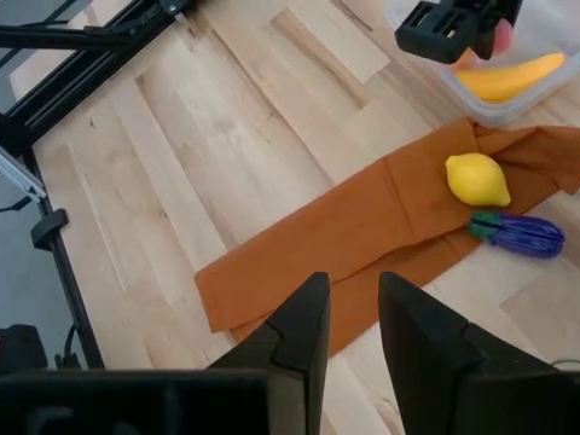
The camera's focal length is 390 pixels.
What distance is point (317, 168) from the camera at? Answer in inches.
Maybe 16.9 in.
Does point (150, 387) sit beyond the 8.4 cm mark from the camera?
No
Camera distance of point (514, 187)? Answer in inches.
Maybe 13.3 in.
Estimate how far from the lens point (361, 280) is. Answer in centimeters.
Depth: 36.9 cm.
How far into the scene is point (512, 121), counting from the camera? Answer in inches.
Looks like 14.2 in.
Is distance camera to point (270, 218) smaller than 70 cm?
Yes
